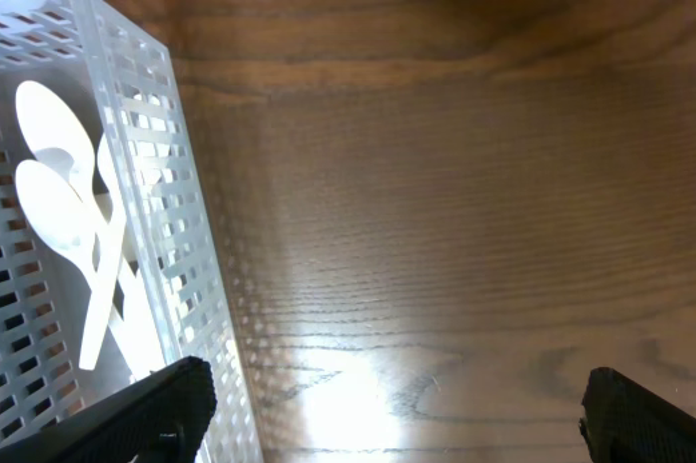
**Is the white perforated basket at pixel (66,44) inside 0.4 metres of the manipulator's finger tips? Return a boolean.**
True

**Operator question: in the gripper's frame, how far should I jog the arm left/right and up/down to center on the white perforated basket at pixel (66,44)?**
0.179 metres left, then 0.070 metres up

